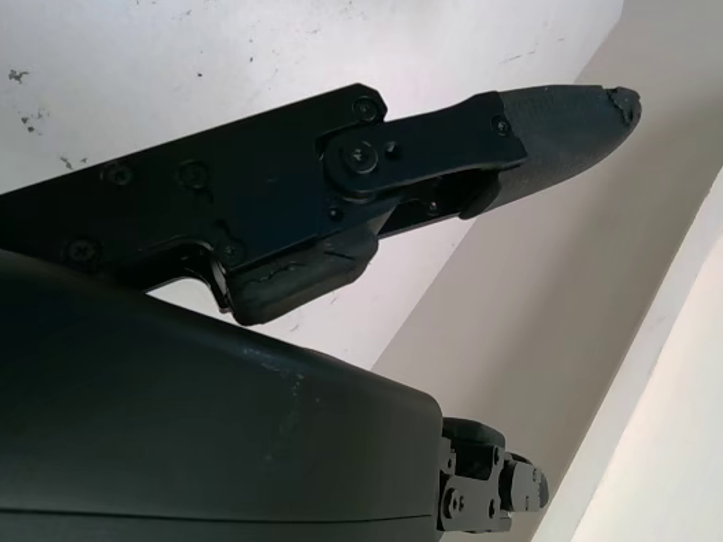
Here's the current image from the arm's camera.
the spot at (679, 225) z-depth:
879 millimeters
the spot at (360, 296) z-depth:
557 millimeters
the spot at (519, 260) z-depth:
896 millimeters
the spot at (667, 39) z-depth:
983 millimeters
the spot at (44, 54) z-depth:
215 millimeters
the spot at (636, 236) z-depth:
891 millimeters
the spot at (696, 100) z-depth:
933 millimeters
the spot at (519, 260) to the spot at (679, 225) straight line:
283 millimeters
